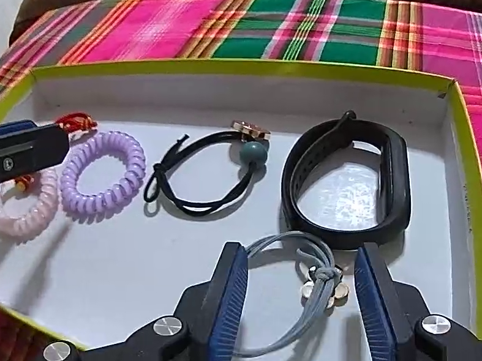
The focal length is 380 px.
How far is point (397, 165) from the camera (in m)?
0.156
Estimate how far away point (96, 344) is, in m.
0.126
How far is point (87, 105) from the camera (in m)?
0.224
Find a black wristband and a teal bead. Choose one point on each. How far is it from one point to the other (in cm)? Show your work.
Black wristband: pixel (329, 137), depth ≈ 17.3 cm
Teal bead: pixel (251, 150), depth ≈ 17.6 cm
Gap across the image ≈ 3.7 cm
Depth gap = 17.6 - 17.3 = 0.3 cm
Total distance = √(gap across the image² + depth gap²) = √(3.7² + 0.3²) = 3.7 cm
